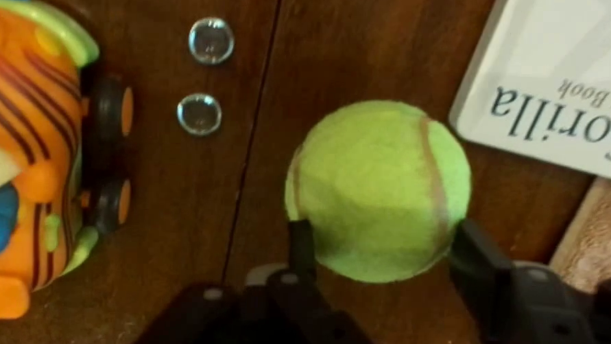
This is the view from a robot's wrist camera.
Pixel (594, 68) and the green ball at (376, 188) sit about 13.7 centimeters from each other.
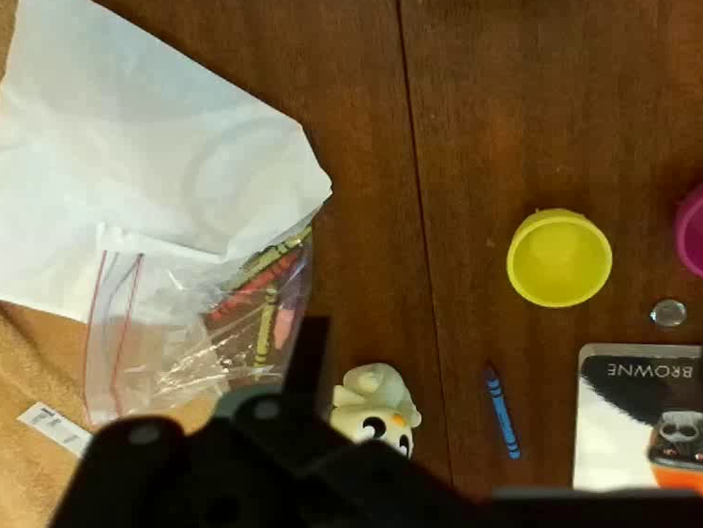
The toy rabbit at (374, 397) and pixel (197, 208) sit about 16.5 centimeters from each other.
